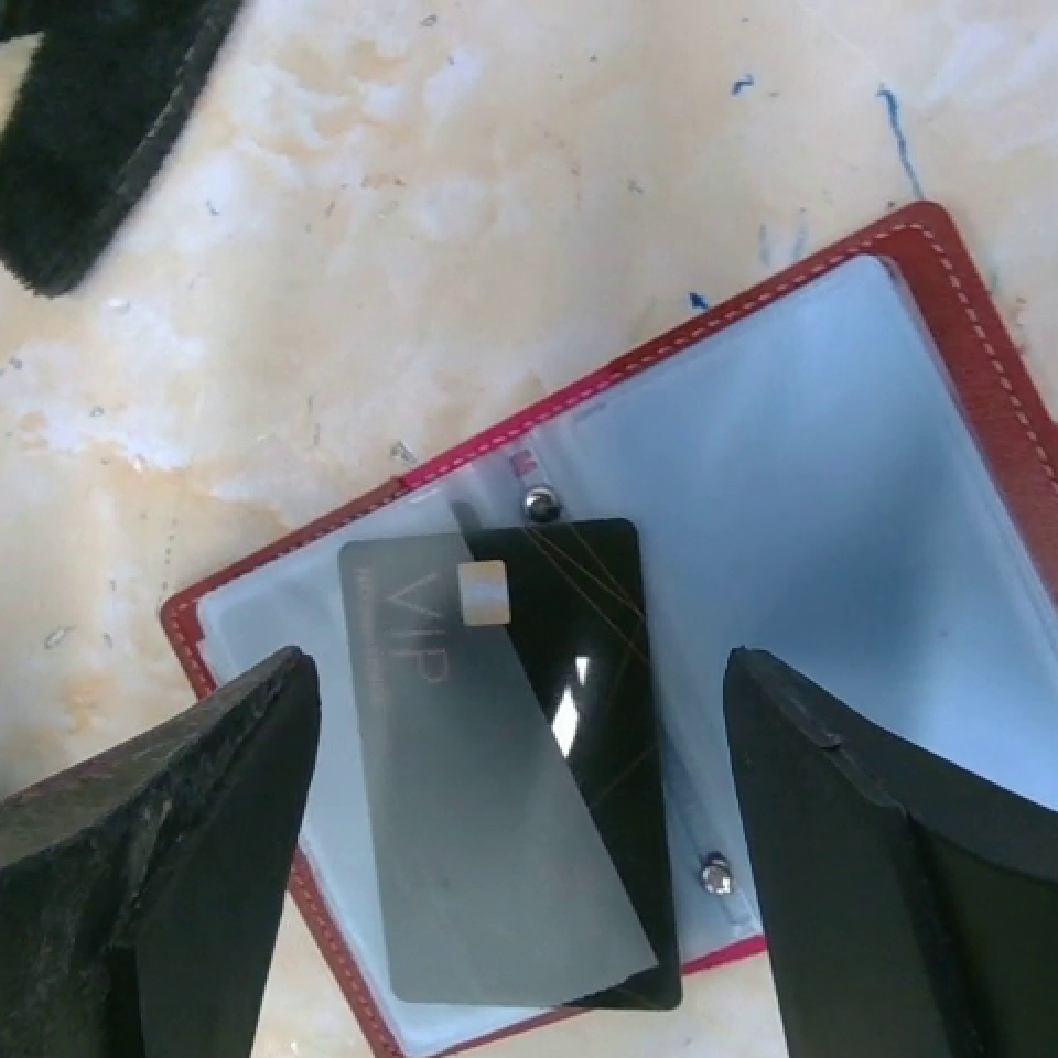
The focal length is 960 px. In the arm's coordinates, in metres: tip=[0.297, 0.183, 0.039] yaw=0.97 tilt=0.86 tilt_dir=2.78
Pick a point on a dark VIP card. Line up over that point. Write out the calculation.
Dark VIP card: pixel (494, 616)
Going straight down, the gripper lands at: (555, 648)
Offset right in the image ≈ -0.011 m
Offset up in the image ≈ 0.006 m
Image right, in the arm's axes = (cos(yaw), sin(yaw)) = (cos(0.97), sin(0.97)) = (0.565, 0.825)
Image up, in the arm's axes = (-sin(yaw), cos(yaw)) = (-0.825, 0.565)
Move = offset right · image right + offset up · image up = -0.011 · (0.565, 0.825) + 0.006 · (-0.825, 0.565) = (-0.011, -0.006) m
New position = tip + move = (0.297, 0.183) + (-0.011, -0.006) = (0.286, 0.177) m
Distance to move = √((-0.011)² + (-0.006)²) = 0.013 m
Already lined up (within 0.02 m)? 0.013 < 0.02, so yes
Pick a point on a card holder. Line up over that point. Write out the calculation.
Card holder: pixel (821, 446)
Going straight down, the gripper lands at: (555, 648)
Offset right in the image ≈ 0.044 m
Offset up in the image ≈ 0.035 m
Image right, in the arm's axes = (cos(yaw), sin(yaw)) = (cos(0.97), sin(0.97)) = (0.565, 0.825)
Image up, in the arm's axes = (-sin(yaw), cos(yaw)) = (-0.825, 0.565)
Move = offset right · image right + offset up · image up = 0.044 · (0.565, 0.825) + 0.035 · (-0.825, 0.565) = (-0.004, 0.056) m
New position = tip + move = (0.297, 0.183) + (-0.004, 0.056) = (0.293, 0.239) m
Distance to move = √((-0.004)² + 0.056²) = 0.056 m
Already lined up (within 0.02 m)? 0.056 ≥ 0.02, so no
